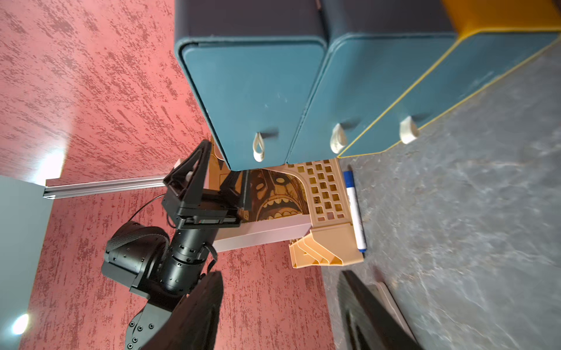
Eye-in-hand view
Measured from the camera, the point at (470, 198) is 18.4 cm away.
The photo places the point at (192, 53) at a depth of 9.2 cm.
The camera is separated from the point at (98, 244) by 71.8 cm.
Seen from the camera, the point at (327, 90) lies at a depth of 13.3 cm.
